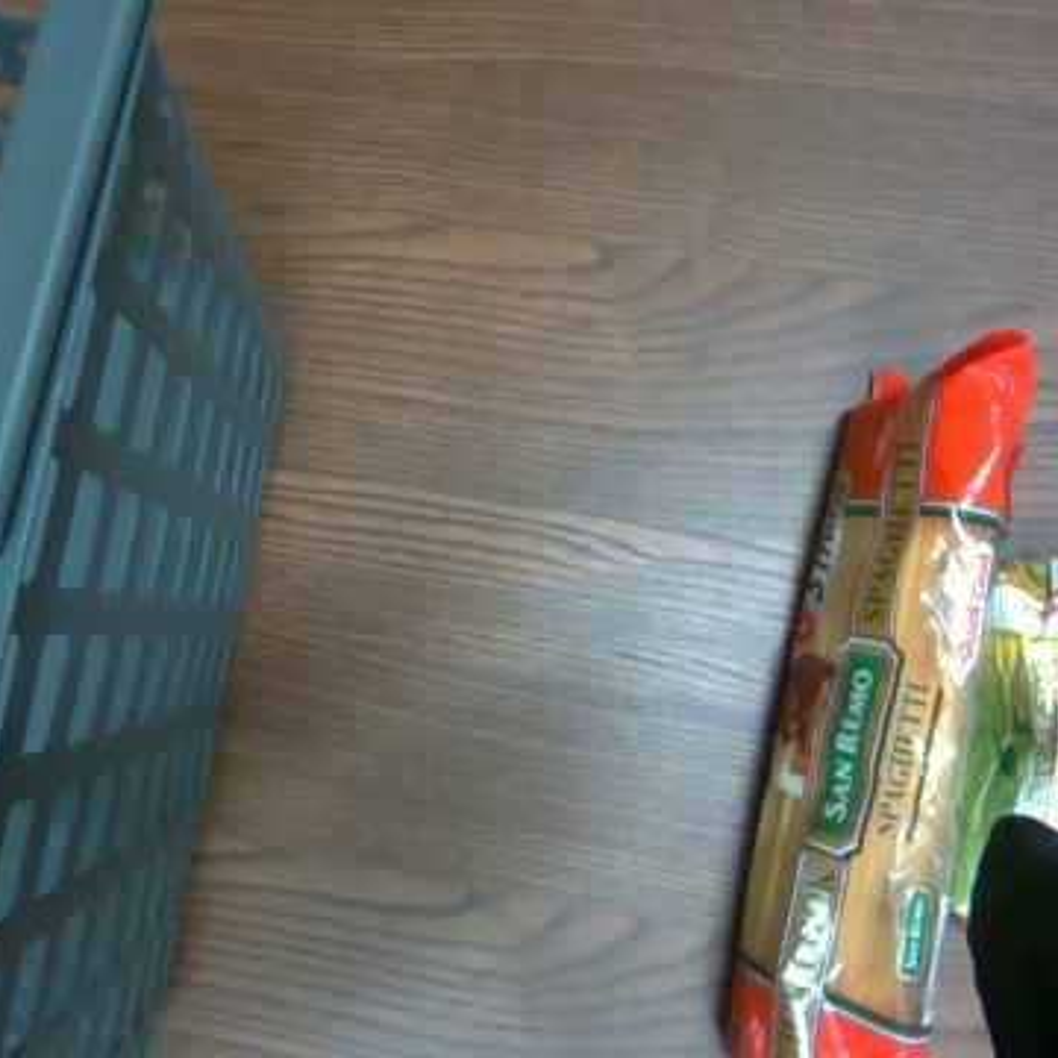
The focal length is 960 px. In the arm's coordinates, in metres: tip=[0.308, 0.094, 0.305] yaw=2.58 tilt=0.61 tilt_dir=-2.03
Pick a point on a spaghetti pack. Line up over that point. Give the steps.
Spaghetti pack: at (877, 733)
Spot straight below the gripper: (506, 722)
Offset right in the picture ≈ 0.135 m
Offset up in the picture ≈ 0.000 m
Picture right, in the arm's axes = (cos(yaw), sin(yaw)) = (cos(2.58), sin(2.58)) = (-0.846, 0.533)
Picture up, in the arm's axes = (-sin(yaw), cos(yaw)) = (-0.533, -0.846)
Move = offset right × picture right + offset up × picture up = 0.135 × (-0.846, 0.533) + 0.000 × (-0.533, -0.846) = (-0.114, 0.072) m
Goal = tip + move = (0.308, 0.094) + (-0.114, 0.072) = (0.194, 0.166) m
Length of the move = √((-0.114)² + 0.072²) = 0.135 m
Lined up to begin with (within 0.02 m)? 0.135 ≥ 0.02, so no
